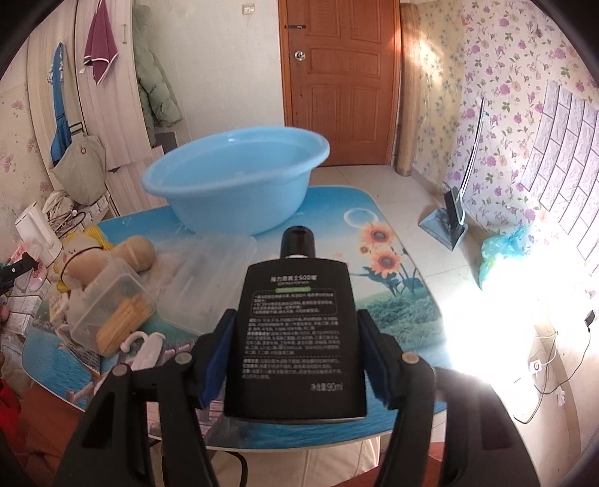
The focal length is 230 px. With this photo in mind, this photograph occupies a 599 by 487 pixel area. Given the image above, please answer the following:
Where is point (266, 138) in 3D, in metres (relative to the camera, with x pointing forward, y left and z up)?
(0.372, 0.055, 0.204)

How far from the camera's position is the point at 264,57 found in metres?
1.075

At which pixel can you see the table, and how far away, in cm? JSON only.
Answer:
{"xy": [393, 311], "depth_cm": 19.6}

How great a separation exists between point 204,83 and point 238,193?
1485 mm

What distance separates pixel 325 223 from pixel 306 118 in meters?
1.454

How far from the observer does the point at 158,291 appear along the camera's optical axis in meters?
0.205

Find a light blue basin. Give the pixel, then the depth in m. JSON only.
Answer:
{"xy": [240, 180], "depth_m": 0.197}

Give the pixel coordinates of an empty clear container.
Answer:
[210,277]

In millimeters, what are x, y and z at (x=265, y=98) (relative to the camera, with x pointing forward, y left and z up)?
(1291, 210, 1038)

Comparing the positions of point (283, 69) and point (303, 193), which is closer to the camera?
point (303, 193)

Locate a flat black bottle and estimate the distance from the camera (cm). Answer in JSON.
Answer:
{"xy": [298, 337], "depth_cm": 9.6}

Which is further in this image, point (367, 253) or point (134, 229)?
point (134, 229)

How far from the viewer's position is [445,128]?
1.102 meters

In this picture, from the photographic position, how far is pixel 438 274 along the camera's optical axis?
0.924m

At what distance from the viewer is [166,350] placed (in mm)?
172

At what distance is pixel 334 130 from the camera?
5.015ft

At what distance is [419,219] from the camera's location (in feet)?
4.007

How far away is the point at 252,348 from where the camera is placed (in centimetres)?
9.3

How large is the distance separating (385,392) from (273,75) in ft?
5.445

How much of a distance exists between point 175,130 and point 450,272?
5.854 feet

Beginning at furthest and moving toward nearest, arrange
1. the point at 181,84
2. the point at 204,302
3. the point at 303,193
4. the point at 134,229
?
the point at 181,84 > the point at 134,229 > the point at 303,193 > the point at 204,302
